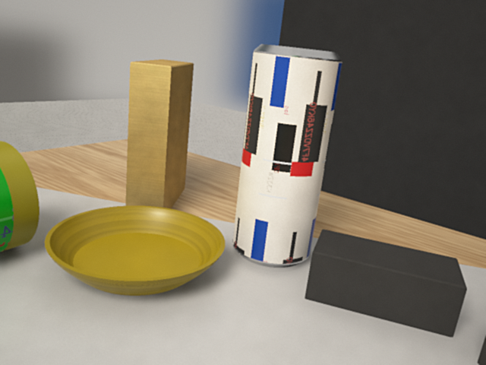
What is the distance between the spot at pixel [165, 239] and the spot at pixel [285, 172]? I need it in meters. 0.094
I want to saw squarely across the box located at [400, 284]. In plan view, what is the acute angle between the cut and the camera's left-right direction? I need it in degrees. 74
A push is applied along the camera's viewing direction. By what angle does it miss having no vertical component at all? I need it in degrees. 17
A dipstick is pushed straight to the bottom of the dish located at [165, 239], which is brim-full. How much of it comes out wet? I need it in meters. 0.014
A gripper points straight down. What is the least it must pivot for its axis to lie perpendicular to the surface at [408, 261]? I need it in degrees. 0
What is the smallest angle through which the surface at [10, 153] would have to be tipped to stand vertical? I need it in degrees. 64
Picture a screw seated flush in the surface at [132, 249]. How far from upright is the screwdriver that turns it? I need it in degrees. 0
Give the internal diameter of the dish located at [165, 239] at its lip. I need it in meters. 0.097
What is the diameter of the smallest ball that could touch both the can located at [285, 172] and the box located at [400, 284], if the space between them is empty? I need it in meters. 0.009
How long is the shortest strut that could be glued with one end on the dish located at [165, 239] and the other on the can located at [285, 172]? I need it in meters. 0.013
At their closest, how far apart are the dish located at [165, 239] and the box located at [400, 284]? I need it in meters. 0.050
